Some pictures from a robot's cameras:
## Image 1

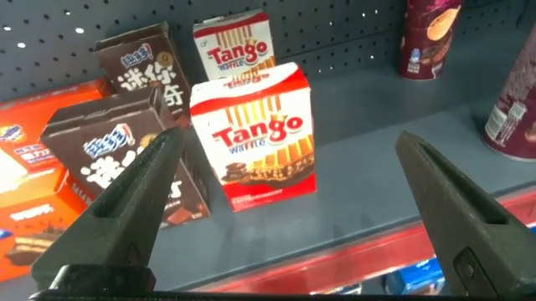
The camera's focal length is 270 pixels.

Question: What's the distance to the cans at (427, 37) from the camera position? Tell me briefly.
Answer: Estimated at 38.1 cm.

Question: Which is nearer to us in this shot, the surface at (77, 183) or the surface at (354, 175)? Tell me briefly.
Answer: Pretty sure it's the surface at (77, 183).

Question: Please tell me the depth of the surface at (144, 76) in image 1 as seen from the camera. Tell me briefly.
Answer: The depth is 35.2 cm.

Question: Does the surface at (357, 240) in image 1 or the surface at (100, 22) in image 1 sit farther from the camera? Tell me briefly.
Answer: The surface at (100, 22) in image 1.

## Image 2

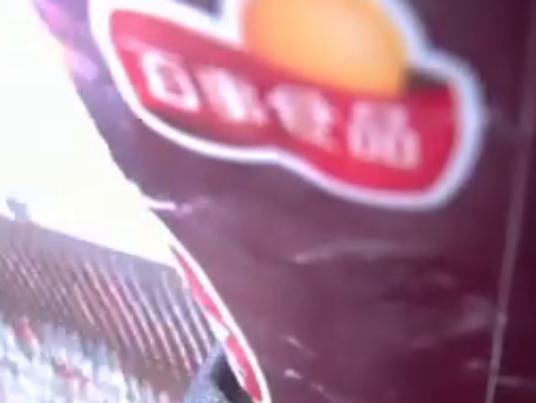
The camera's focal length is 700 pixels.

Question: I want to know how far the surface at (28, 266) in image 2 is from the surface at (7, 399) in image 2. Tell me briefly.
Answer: Somewhere around 7.8 cm.

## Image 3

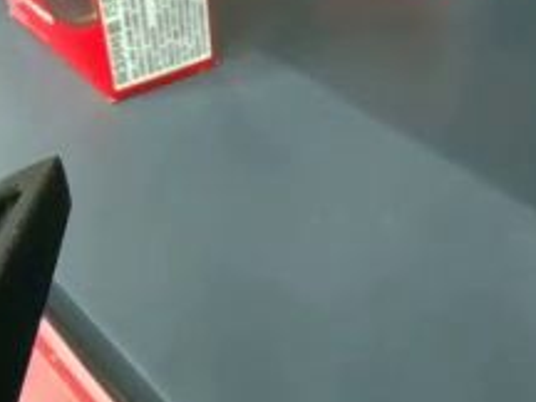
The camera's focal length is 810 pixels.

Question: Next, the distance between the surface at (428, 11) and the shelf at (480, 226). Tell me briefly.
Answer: Roughly 15.5 cm.

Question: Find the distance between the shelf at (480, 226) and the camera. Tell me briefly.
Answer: 27.2 cm or so.

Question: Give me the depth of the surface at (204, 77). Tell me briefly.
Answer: Its depth is about 34.8 cm.

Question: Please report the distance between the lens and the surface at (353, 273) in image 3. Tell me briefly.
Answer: Roughly 25.9 cm from the viewpoint.

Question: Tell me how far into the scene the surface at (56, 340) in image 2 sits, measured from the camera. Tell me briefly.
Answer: Maybe 44.9 cm.

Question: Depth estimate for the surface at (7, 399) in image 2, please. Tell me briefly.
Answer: About 43.6 cm from the camera.

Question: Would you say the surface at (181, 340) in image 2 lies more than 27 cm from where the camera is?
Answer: Yes.

